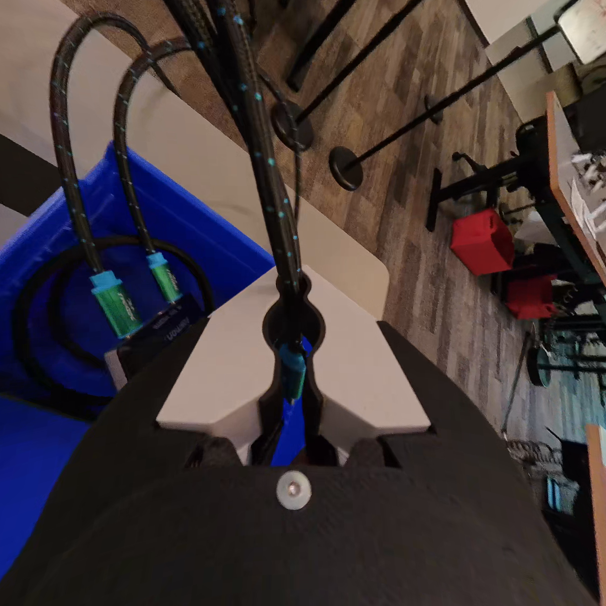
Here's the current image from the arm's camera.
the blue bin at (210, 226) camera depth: 20.1 cm.
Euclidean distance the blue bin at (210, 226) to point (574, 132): 259.2 cm.
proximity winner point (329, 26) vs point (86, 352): Point (86, 352).
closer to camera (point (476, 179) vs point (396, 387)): Point (396, 387).
